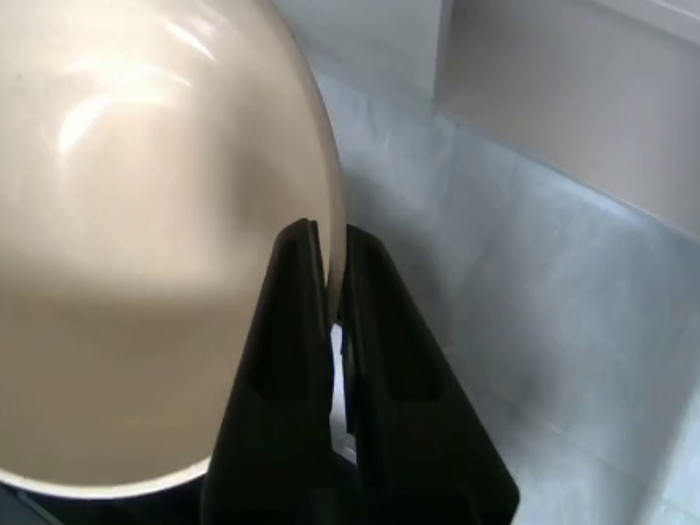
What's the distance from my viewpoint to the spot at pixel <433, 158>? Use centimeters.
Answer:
65.3
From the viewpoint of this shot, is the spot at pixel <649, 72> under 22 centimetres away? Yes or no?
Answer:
no
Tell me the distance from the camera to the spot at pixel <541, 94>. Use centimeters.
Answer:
48.9
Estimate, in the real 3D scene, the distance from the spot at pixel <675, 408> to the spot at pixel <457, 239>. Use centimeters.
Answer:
30.1
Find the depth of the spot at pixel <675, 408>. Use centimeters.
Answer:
62.2
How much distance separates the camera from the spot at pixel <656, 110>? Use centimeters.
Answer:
47.2
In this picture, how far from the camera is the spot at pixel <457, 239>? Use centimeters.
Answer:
65.1
